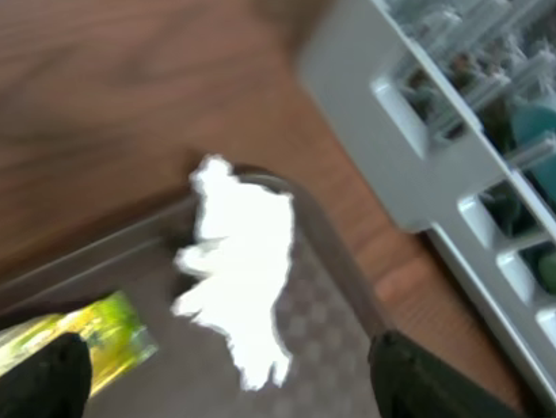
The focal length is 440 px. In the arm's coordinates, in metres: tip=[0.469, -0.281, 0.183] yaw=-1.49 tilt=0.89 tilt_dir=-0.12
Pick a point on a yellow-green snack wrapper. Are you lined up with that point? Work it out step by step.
Yellow-green snack wrapper: at (113, 333)
Spot straight below the gripper: (148, 375)
Error right in the picture ≈ -0.023 m
Error up in the picture ≈ 0.022 m
Picture right, in the arm's axes = (cos(yaw), sin(yaw)) = (cos(-1.49), sin(-1.49)) = (0.081, -0.997)
Picture up, in the arm's axes = (-sin(yaw), cos(yaw)) = (0.997, 0.081)
Move = error right * picture right + error up * picture up = -0.023 * (0.081, -0.997) + 0.022 * (0.997, 0.081) = (0.020, 0.025) m
Goal = tip + move = (0.469, -0.281) + (0.020, 0.025) = (0.489, -0.256) m
Distance to move = sqrt(0.020^2 + 0.025^2) = 0.032 m
Lined up (within 0.02 m)? 0.032 >= 0.02, so no
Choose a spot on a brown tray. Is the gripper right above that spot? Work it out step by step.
Brown tray: at (176, 401)
Spot straight below the gripper: (148, 375)
Error right in the picture ≈ 0.017 m
Error up in the picture ≈ -0.013 m
Picture right, in the arm's axes = (cos(yaw), sin(yaw)) = (cos(-1.49), sin(-1.49)) = (0.081, -0.997)
Picture up, in the arm's axes = (-sin(yaw), cos(yaw)) = (0.997, 0.081)
Move = error right * picture right + error up * picture up = 0.017 * (0.081, -0.997) + (-0.013) * (0.997, 0.081) = (-0.012, -0.018) m
Goal = tip + move = (0.469, -0.281) + (-0.012, -0.018) = (0.457, -0.299) m
Distance to move = sqrt((-0.012)^2 + (-0.018)^2) = 0.022 m
Lined up (within 0.02 m)? 0.022 >= 0.02, so no
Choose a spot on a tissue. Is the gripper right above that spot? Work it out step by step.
Tissue: at (237, 259)
Spot straight below the gripper: (148, 375)
Error right in the picture ≈ 0.047 m
Error up in the picture ≈ 0.067 m
Picture right, in the arm's axes = (cos(yaw), sin(yaw)) = (cos(-1.49), sin(-1.49)) = (0.081, -0.997)
Picture up, in the arm's axes = (-sin(yaw), cos(yaw)) = (0.997, 0.081)
Move = error right * picture right + error up * picture up = 0.047 * (0.081, -0.997) + 0.067 * (0.997, 0.081) = (0.071, -0.041) m
Goal = tip + move = (0.469, -0.281) + (0.071, -0.041) = (0.540, -0.322) m
Distance to move = sqrt(0.071^2 + (-0.041)^2) = 0.082 m
Lined up (within 0.02 m)? 0.082 >= 0.02, so no
